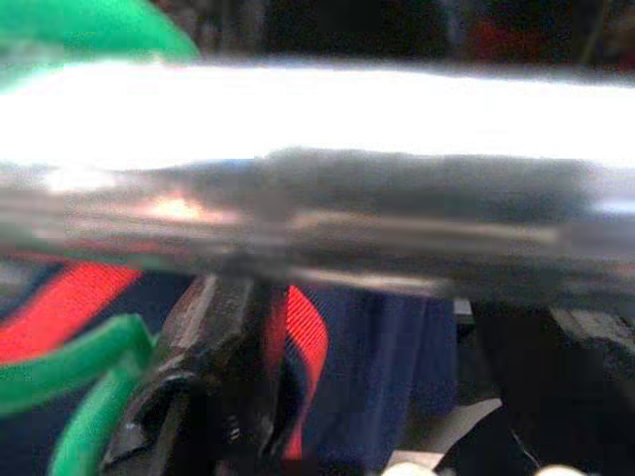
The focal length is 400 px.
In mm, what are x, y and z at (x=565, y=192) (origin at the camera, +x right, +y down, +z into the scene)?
(30, -5, 48)

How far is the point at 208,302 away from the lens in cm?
6.6

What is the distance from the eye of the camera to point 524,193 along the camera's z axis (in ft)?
0.163

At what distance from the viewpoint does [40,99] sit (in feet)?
0.187

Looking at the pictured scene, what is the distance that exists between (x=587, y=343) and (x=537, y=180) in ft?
0.091

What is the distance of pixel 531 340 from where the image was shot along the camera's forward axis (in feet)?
0.221

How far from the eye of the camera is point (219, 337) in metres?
0.060

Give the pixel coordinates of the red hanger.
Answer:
(298, 332)

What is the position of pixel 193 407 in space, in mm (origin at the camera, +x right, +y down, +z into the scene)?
(-17, 25, 57)

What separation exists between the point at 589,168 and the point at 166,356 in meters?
0.061

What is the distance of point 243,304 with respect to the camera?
65 mm

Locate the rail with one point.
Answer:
(317, 188)

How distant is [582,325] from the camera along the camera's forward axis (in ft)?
0.201

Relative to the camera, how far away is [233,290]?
0.067 meters
